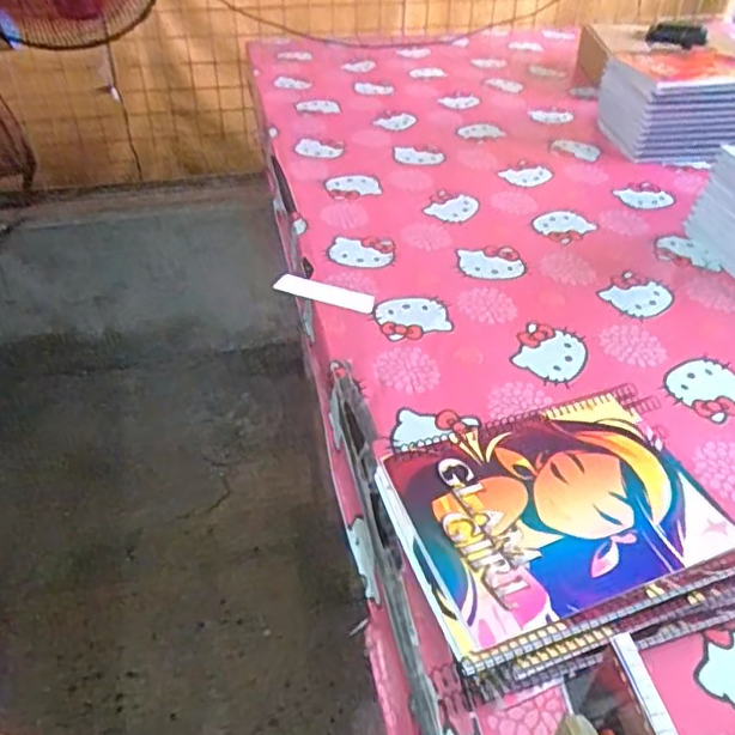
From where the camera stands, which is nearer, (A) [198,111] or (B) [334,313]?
(B) [334,313]

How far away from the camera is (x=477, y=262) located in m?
0.799

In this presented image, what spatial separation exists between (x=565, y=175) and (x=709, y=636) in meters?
0.719

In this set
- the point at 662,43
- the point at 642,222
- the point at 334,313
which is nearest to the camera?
the point at 334,313

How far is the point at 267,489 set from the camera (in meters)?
1.565

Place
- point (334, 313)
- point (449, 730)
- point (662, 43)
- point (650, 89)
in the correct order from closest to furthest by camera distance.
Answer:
1. point (449, 730)
2. point (334, 313)
3. point (650, 89)
4. point (662, 43)

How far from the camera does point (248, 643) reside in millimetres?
1348

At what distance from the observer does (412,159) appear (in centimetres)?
102.3

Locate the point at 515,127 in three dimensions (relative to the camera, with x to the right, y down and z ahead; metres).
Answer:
(0.242, -0.392, 1.113)

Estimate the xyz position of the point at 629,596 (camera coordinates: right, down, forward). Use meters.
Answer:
(0.158, 0.138, 0.411)

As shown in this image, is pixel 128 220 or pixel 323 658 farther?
pixel 128 220

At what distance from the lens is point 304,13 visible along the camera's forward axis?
5.052ft

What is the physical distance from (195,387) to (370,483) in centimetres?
140.3

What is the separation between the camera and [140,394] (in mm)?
1861

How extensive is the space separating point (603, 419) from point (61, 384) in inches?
66.00

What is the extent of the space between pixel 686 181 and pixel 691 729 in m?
0.827

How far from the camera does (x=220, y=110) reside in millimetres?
1606

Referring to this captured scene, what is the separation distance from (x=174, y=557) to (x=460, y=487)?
1.223 m

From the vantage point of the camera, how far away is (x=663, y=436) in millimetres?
564

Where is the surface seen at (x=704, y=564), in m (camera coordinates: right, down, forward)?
(0.211, 0.123, 0.426)

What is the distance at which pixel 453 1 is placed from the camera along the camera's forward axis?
1.602m

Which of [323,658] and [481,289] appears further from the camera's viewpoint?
[323,658]

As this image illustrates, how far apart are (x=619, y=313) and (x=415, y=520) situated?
400mm
